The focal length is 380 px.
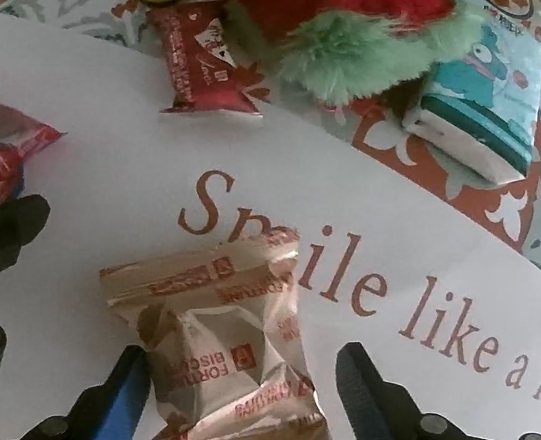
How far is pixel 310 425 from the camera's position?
0.10 m

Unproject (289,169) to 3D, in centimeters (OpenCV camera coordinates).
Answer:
(0.7, -1.8, 13.6)

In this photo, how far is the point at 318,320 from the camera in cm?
13.2

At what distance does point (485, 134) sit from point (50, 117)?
0.17 meters

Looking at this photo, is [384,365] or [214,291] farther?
[384,365]

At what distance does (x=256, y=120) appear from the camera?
5.36 inches

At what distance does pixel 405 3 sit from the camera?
0.293 feet

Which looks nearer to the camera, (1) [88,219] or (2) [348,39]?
(2) [348,39]

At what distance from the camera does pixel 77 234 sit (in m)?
0.13

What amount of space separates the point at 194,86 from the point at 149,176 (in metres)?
0.04

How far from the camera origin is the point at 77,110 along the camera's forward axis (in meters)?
0.13

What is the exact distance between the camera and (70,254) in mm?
126

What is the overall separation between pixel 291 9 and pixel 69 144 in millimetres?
95

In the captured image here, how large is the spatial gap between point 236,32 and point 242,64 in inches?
0.55

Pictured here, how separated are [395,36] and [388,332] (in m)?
0.10

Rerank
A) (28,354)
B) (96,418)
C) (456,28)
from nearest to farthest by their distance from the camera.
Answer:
(96,418)
(456,28)
(28,354)

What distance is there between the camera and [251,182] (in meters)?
0.13

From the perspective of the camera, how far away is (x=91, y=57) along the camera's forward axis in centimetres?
13.3

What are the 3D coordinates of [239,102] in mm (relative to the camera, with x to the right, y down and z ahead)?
(-10, -39, 120)

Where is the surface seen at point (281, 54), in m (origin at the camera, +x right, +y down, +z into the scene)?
(0.004, -0.049, 0.104)

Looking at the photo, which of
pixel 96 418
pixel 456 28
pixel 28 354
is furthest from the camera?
pixel 28 354

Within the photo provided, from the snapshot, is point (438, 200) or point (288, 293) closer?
point (288, 293)

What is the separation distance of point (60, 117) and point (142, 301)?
0.08 m
